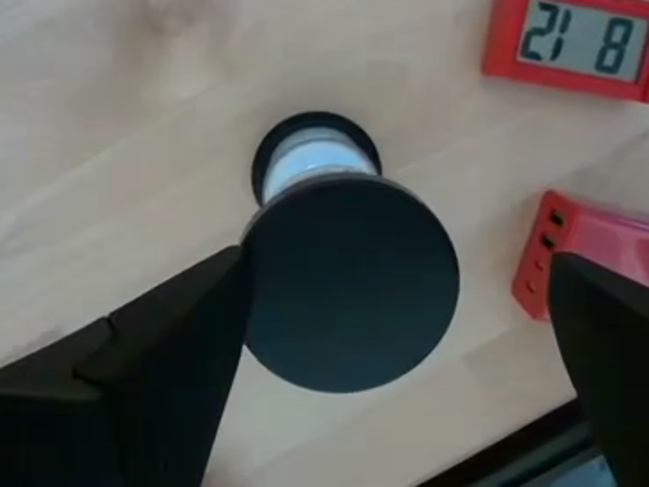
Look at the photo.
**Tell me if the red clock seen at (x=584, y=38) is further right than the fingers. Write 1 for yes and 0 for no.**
1

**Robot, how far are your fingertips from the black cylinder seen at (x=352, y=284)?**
approx 0.3 inches

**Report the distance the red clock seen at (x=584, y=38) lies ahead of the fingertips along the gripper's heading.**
4.1 inches or so.

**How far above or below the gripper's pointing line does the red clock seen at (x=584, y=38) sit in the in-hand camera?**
It's 1.3 inches up.

